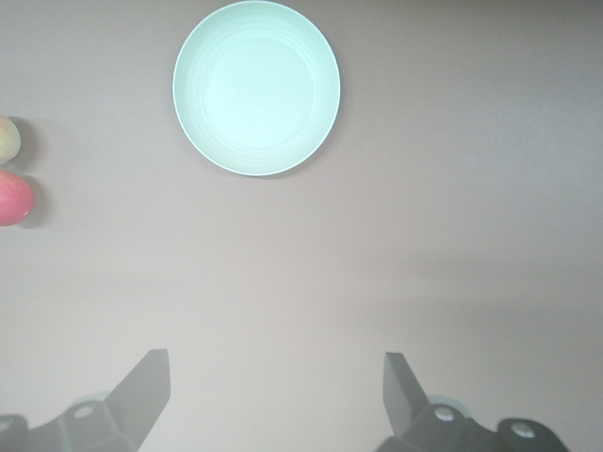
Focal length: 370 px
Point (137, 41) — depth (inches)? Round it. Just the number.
20
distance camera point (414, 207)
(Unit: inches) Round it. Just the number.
21
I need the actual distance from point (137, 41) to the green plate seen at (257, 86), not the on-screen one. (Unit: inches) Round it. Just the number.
7
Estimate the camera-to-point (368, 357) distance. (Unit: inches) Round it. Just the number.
22
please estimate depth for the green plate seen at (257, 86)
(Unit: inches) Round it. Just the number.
20
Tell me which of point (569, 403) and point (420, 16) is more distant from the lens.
point (569, 403)
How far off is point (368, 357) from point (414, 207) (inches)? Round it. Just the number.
10
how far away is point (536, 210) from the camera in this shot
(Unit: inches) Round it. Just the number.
20
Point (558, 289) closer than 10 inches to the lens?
no
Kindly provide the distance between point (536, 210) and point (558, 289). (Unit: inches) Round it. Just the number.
5
